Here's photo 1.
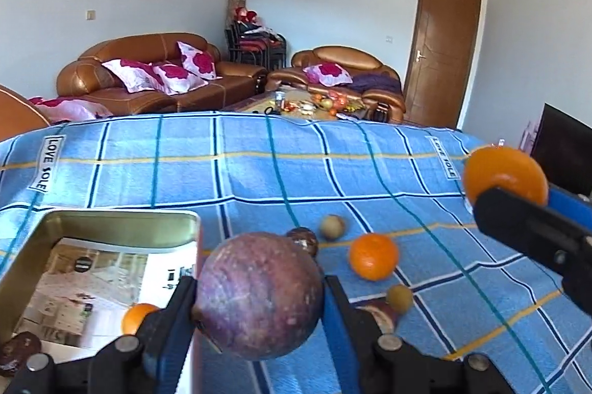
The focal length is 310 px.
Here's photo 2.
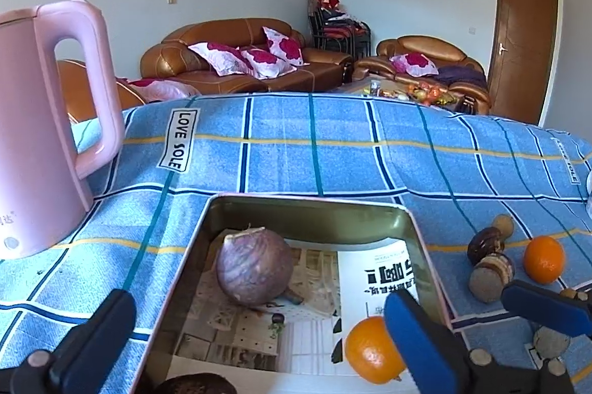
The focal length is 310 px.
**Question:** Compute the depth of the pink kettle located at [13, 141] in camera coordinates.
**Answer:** 19.7 cm

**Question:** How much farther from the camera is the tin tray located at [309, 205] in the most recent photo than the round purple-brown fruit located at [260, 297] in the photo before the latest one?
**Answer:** 13.0 cm

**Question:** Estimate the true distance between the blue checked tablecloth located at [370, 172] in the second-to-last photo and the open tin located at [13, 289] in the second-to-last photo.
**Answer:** 45.3 cm

